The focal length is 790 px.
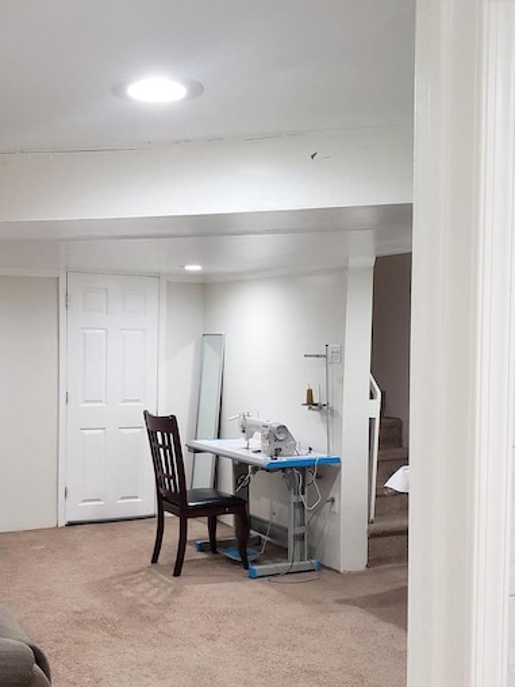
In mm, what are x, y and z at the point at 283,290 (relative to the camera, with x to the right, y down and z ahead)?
(190, -403, 6144)

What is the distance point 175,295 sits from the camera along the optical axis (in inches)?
275

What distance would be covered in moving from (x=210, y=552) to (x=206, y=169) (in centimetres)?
375

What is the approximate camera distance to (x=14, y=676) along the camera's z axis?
2.43 m

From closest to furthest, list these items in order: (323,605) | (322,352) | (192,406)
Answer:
(323,605)
(322,352)
(192,406)

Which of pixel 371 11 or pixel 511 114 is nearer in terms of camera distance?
pixel 511 114

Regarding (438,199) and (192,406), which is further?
(192,406)

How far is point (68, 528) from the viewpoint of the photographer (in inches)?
249

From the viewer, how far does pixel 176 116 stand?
2.33 metres

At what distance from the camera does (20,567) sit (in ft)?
17.0

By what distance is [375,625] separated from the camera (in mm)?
4334

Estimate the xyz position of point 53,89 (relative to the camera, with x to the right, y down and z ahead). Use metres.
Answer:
(-0.52, -0.64, 2.02)

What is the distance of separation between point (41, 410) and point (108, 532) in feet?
3.72

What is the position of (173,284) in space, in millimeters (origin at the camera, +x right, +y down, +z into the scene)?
(-745, -513, 6980)

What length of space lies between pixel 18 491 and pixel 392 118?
15.8 feet

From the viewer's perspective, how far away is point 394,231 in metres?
3.73

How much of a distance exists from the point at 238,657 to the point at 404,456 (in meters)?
2.62

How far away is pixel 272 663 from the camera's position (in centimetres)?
377

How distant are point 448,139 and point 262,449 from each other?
4425 millimetres

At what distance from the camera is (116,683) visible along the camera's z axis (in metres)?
3.47

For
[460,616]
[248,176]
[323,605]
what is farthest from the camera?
[323,605]

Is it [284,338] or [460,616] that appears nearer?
[460,616]

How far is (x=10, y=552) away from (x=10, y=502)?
2.28ft
